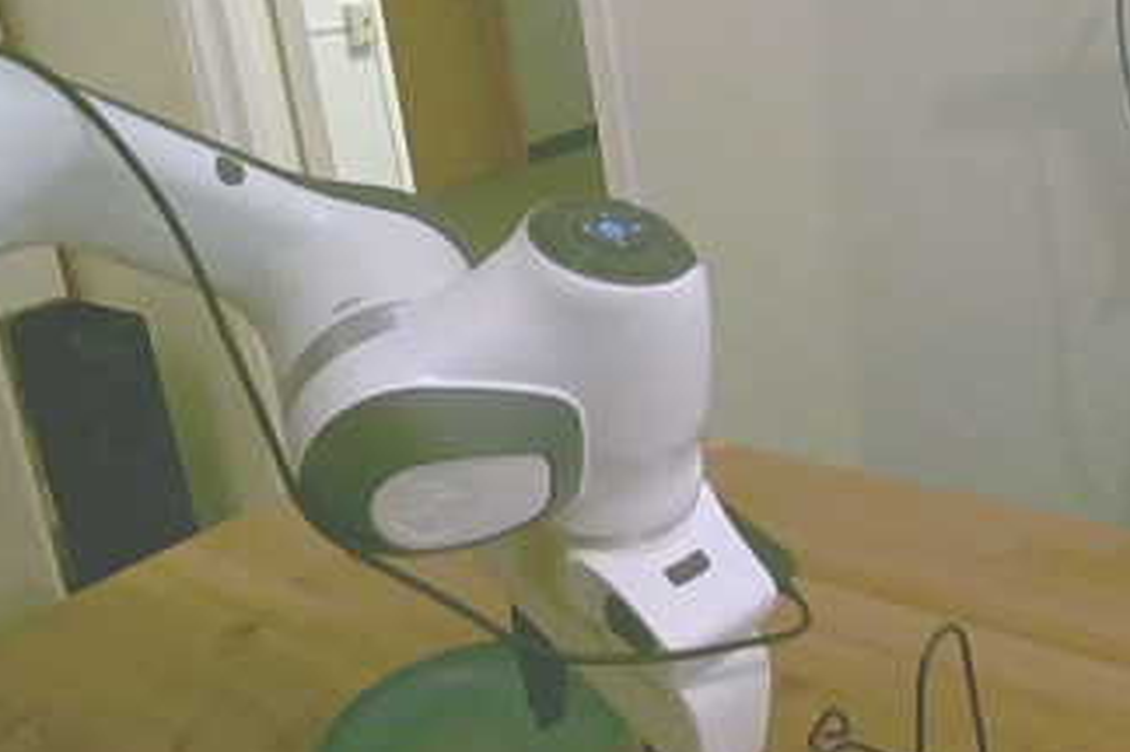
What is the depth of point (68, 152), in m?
0.488
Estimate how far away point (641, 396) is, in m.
0.551
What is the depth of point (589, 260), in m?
0.532
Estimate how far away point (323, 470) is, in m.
0.518
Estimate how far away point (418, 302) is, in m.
0.548
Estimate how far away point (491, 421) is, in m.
0.521
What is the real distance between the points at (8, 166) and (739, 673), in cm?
35.9
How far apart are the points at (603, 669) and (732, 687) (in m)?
0.085
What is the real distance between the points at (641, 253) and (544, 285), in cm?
4.1
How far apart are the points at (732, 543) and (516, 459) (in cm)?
13.3
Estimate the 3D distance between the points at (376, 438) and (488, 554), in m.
0.224
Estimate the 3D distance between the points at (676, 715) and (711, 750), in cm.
2.5
